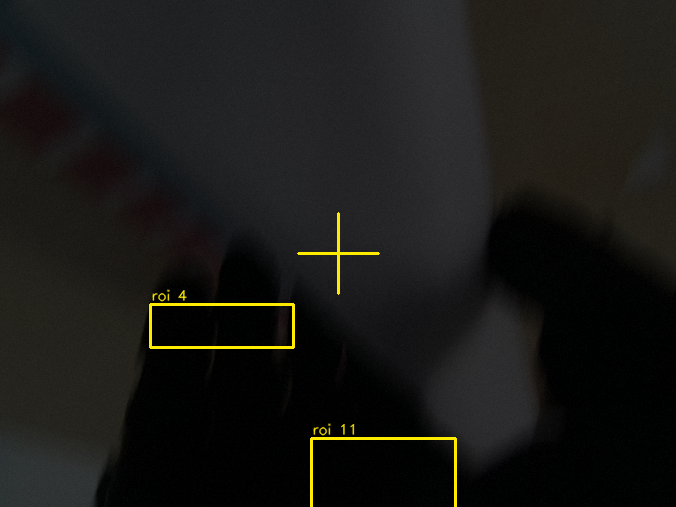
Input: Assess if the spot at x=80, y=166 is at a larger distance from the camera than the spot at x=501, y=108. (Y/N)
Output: Y.
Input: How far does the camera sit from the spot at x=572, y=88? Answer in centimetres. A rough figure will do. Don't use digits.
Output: Nine centimetres.
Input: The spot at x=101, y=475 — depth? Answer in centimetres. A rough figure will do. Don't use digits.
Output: Seventy centimetres.
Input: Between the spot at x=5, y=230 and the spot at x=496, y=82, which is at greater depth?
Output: The spot at x=5, y=230.
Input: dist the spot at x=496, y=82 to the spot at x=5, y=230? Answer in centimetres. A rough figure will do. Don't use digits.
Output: Seventeen centimetres.
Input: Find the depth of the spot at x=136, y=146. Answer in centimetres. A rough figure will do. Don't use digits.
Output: Eleven centimetres.
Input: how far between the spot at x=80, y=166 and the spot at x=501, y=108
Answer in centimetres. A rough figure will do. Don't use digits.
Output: Twelve centimetres.
